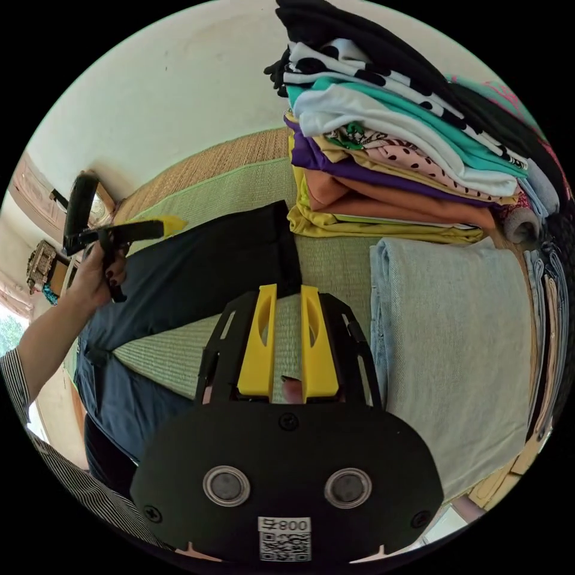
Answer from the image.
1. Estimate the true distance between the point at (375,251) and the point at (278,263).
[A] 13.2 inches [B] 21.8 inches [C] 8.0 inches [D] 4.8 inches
D
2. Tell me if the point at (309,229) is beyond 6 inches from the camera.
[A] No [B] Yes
B
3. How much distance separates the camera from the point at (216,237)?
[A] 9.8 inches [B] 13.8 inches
A
